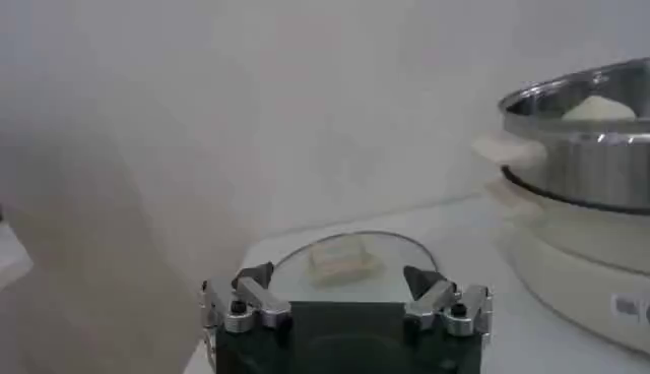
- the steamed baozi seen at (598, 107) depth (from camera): 378 millimetres
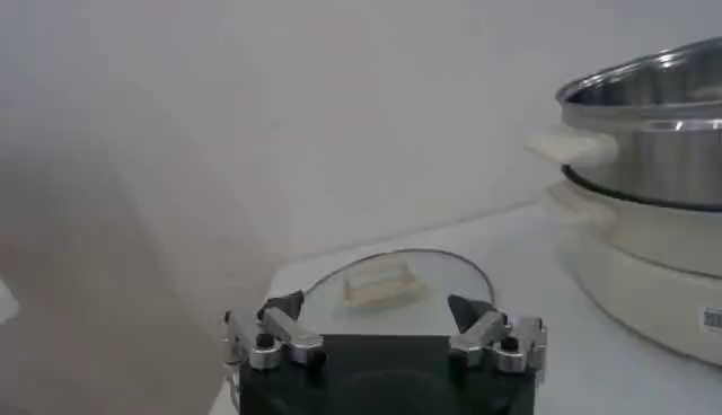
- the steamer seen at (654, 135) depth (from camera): 256 millimetres
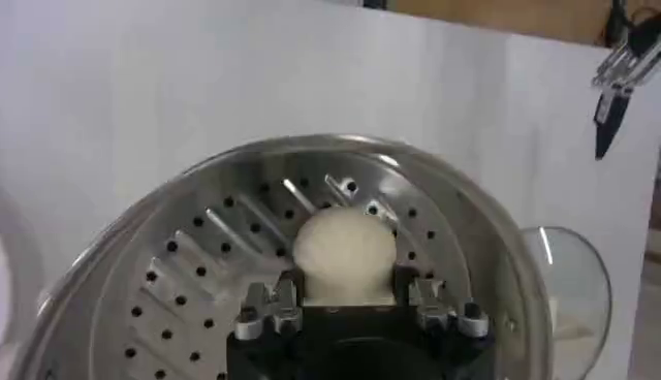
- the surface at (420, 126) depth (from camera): 424 millimetres
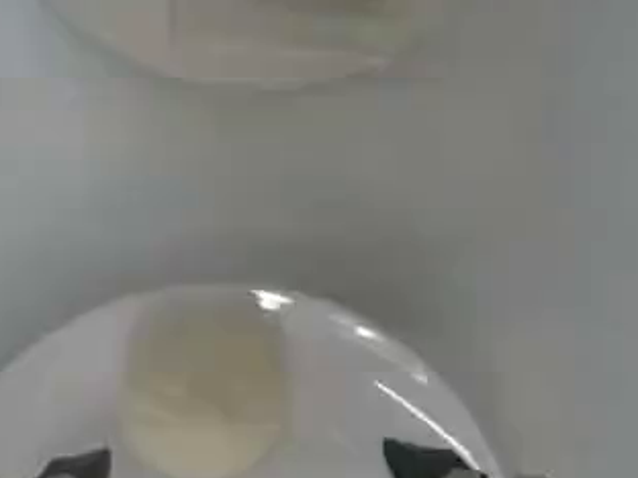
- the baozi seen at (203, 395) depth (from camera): 330 millimetres
